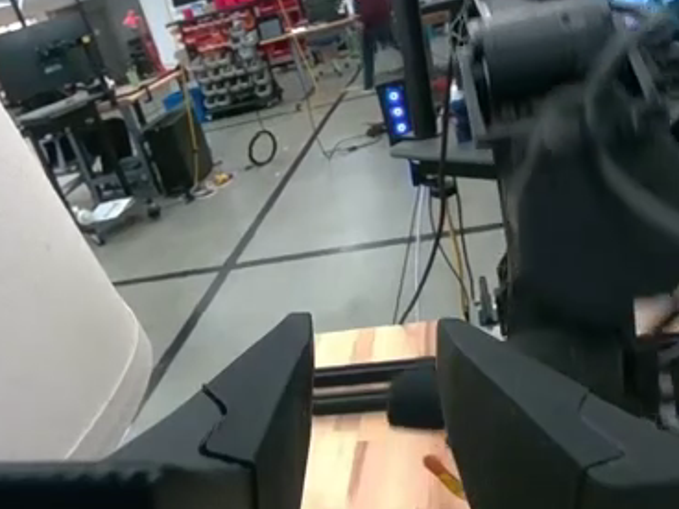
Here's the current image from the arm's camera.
Q1. Depth comparison between point x=541, y=74 and point x=222, y=390: which is farther? Answer in JSON.
A1. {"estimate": "point x=541, y=74"}

Q2. What's the depth of point x=69, y=118 in this frame? (Unit: cm) Answer in JSON.
A2. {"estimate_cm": 401.3}

Q3. From the camera, how far is point x=331, y=131? (Unit: cm) Answer in JSON.
A3. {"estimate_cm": 506.8}

